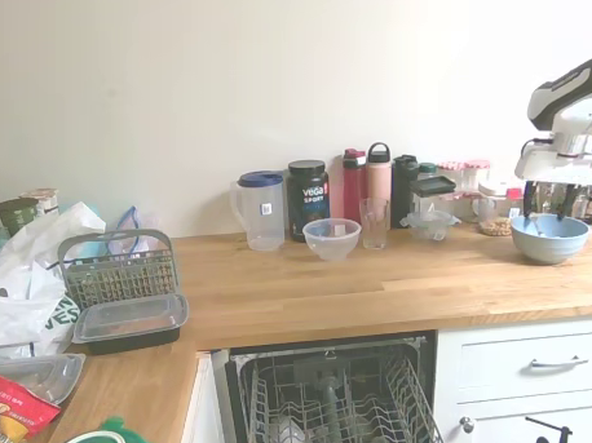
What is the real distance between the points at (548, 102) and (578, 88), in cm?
9.3
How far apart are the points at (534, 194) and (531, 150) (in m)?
0.112
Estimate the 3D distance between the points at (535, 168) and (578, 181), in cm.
11.7
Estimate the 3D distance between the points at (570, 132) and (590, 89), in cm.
17.8
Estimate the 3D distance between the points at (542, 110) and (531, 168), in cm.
18.3
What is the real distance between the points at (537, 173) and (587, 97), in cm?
28.5
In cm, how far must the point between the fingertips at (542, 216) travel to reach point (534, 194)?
7.4
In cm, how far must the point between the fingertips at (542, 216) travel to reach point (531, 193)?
8.1
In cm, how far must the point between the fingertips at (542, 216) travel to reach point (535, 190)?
8.2
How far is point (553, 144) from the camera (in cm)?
114.0
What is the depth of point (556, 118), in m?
1.010
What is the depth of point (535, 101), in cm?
102.8
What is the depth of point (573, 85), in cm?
91.4
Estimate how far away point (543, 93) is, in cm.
100.9
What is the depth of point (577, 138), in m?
1.112
